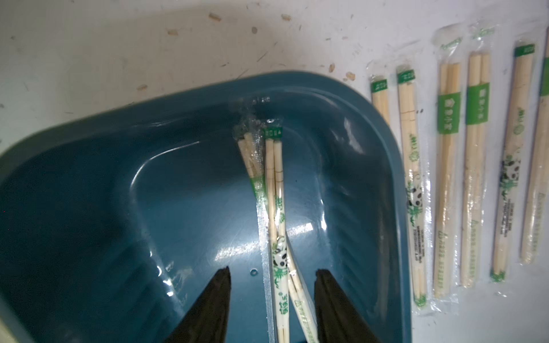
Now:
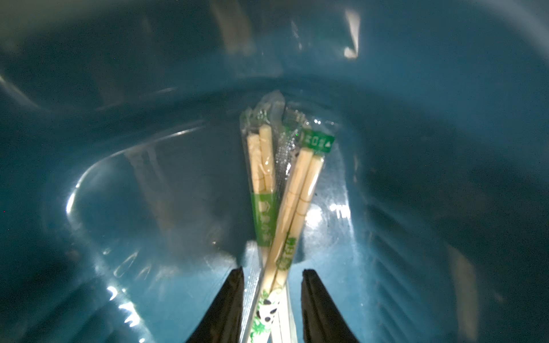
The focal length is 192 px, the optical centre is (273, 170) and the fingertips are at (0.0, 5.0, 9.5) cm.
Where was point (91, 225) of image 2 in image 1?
[141, 202]
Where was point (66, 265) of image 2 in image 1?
[123, 229]
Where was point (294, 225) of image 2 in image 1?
[276, 189]
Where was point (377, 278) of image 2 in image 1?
[341, 258]
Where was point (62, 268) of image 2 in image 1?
[120, 231]
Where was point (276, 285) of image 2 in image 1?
[280, 234]
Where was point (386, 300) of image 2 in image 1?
[347, 272]
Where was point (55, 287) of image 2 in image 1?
[114, 245]
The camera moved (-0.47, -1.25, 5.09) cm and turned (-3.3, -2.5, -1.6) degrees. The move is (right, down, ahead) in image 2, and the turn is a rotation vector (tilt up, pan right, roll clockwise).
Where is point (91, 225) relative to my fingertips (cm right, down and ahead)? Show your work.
Same point in image 1: (141, 202)
Lens distortion: small
Corrected for the turn = (141, 202) rotated by (3.3, 2.5, 1.6) degrees = (153, 187)
Shift in x = 153 - 91 = 62 px
Pixels from centre = 153 - 273 = -120 px
Depth = (focal length · move right - pixels from centre · move ahead) / shift = (192 · (-0.47) - (-120) · 5.09) / 62 = (-90.24 - (-610.8)) / 62 = 520.56 / 62 = 8.4 cm
Right of the camera = (x - centre x) · depth / focal length = (91 - 273) · 8.4 / 192 = -8.0 cm
Down from the camera = (y - centre y) · depth / focal length = (225 - 170) · 8.4 / 192 = 2.4 cm
From the fingertips = (right, down, depth) - fingertips = (-8.0, 2.4, 8.4) - (0.0, 5.0, 9.5) = (-8.0, -2.6, -1.1) cm
Between the fingers? no
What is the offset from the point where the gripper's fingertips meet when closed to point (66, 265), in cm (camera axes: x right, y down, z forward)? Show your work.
Same point in image 1: (123, 229)
Lens distortion: small
Corrected for the turn = (123, 229) rotated by (3.3, 2.5, 1.6) degrees = (137, 212)
Shift in x = 137 - 66 = 71 px
Pixels from centre = 137 - 273 = -136 px
Depth = (focal length · move right - pixels from centre · move ahead) / shift = (192 · (-0.47) - (-136) · 5.09) / 71 = (-90.24 - (-692.24)) / 71 = 602 / 71 = 8.5 cm
Right of the camera ≈ -9.2 cm
Down from the camera ≈ 4.0 cm
From the fingertips = (right, down, depth) - fingertips = (-9.2, 4.0, 8.5) - (0.0, 5.0, 9.5) = (-9.2, -1.0, -1.0) cm
Between the fingers? no
